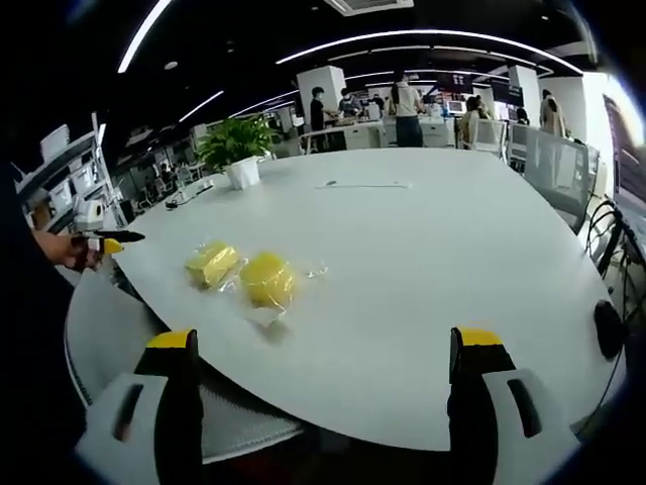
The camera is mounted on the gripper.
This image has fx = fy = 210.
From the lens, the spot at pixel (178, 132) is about four hundred thirty-six centimetres away.
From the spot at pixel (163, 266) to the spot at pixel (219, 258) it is twenty-five centimetres.
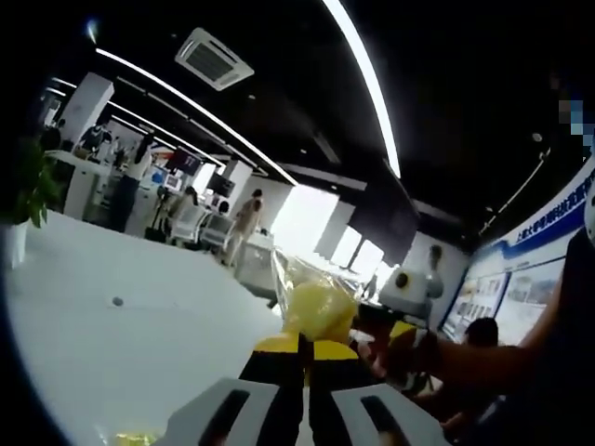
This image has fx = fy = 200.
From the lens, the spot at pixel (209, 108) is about two hundred ninety-one centimetres away.
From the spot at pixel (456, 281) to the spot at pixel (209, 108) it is five hundred eighty-four centimetres.
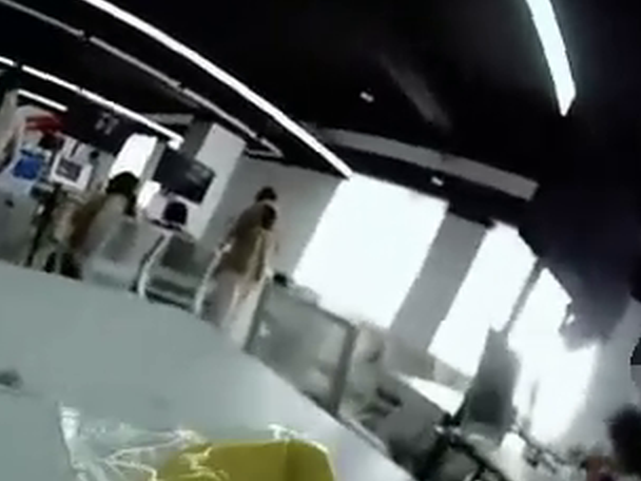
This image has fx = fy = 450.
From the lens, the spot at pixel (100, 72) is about five hundred ten centimetres away.
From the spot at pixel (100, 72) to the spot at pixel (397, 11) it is four hundred twenty centimetres.
